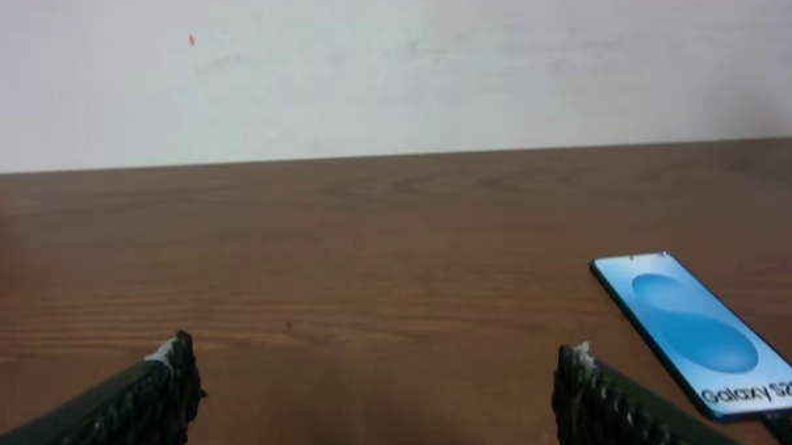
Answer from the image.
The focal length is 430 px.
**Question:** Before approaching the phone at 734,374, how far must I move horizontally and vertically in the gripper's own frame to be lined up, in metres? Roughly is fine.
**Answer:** right by 0.23m and down by 0.14m

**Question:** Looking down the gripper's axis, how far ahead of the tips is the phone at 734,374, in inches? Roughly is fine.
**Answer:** ~5in

